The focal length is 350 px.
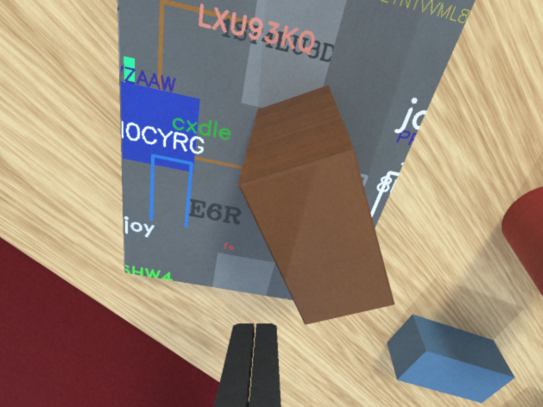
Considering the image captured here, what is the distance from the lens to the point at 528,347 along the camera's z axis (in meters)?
0.292

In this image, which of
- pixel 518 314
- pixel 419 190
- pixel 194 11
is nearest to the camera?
pixel 194 11

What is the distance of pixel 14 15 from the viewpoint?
0.582 ft

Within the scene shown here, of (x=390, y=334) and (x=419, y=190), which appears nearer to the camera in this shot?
(x=419, y=190)

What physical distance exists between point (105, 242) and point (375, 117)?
19.8 cm

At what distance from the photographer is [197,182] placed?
0.183 meters

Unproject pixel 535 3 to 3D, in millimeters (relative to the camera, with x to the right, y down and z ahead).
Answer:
(126, -95, 162)

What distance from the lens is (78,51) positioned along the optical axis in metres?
0.184

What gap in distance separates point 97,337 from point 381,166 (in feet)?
2.002

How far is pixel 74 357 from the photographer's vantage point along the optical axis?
0.563 meters

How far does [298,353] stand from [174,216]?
0.609ft

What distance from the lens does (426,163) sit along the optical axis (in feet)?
0.680

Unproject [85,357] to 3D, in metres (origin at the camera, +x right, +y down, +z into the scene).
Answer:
(-0.296, 0.246, 0.576)

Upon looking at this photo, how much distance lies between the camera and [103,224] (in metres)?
0.242

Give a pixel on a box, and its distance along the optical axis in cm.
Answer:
[314, 208], 10.2 cm

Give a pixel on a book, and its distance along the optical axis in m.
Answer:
[217, 94], 0.158 m

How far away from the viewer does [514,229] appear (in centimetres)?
21.1

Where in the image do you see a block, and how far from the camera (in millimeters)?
(448, 360), 252 millimeters

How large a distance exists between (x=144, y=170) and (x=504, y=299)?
27.5 cm
